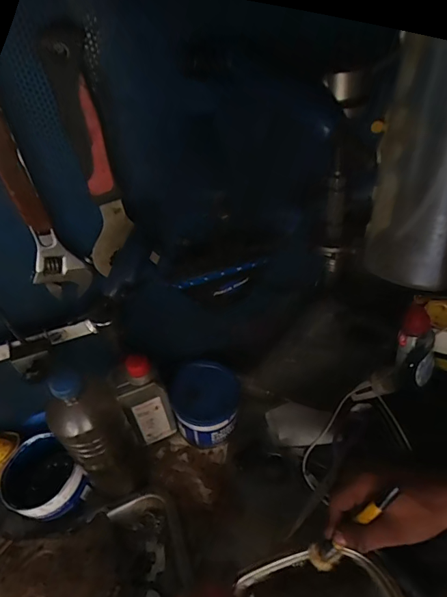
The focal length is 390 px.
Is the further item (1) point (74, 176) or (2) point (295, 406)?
(2) point (295, 406)

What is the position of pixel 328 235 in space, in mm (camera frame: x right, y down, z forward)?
(131, -78, 491)

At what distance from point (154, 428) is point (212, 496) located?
0.13 meters

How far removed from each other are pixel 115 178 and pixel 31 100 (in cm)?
9.5

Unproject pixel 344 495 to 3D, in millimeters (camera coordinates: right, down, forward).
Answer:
(132, 213, 426)

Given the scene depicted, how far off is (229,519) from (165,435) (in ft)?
0.52

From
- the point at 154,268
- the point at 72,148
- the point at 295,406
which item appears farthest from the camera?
the point at 295,406

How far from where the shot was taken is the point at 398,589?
1.477 feet

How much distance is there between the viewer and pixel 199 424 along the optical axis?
558 mm

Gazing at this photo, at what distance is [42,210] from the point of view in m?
0.39

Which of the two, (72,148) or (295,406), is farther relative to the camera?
(295,406)

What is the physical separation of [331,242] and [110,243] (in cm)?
27.0

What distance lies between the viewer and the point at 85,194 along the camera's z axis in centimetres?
39.8

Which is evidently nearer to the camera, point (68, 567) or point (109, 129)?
point (109, 129)

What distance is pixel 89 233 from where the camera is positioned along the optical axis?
42.8 centimetres

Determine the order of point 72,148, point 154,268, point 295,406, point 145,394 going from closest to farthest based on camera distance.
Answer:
point 72,148, point 154,268, point 145,394, point 295,406

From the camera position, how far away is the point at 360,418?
0.59m

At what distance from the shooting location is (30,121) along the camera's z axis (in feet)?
1.15

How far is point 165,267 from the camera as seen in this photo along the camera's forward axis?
46.0 centimetres

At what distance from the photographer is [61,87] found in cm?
33.1

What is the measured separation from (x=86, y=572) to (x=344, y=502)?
0.32 m

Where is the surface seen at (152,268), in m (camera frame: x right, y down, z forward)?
(-0.084, -0.036, 0.460)

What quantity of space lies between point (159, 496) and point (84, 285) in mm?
303
